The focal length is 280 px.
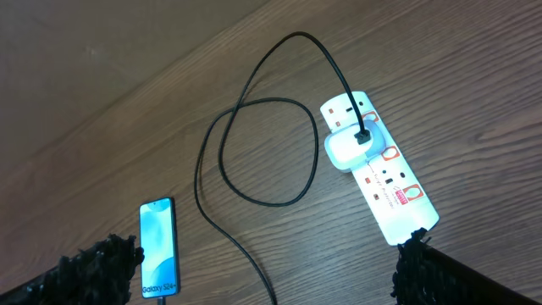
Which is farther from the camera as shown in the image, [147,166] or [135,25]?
[147,166]

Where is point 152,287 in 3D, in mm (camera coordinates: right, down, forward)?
(-193, 226, 453)

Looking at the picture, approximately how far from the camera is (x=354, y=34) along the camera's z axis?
0.431 m

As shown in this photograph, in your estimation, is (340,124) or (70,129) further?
(70,129)

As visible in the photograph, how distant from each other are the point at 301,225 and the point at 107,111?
515 mm

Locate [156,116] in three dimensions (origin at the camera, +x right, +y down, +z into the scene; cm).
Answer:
(-22.8, -7.1, 55.7)

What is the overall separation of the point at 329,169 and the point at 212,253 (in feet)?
0.740

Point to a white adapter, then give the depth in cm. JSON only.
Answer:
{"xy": [346, 146], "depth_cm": 33.5}

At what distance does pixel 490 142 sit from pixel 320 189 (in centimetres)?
21.4

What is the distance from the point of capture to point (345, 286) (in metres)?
0.350

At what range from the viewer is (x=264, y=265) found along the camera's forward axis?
0.397m

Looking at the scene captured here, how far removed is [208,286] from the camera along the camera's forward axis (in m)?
0.423

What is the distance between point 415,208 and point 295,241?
0.161m

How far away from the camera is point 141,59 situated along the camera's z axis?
546 mm

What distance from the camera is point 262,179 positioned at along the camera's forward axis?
432mm

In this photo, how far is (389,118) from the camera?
378mm

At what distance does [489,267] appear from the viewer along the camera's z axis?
299 mm
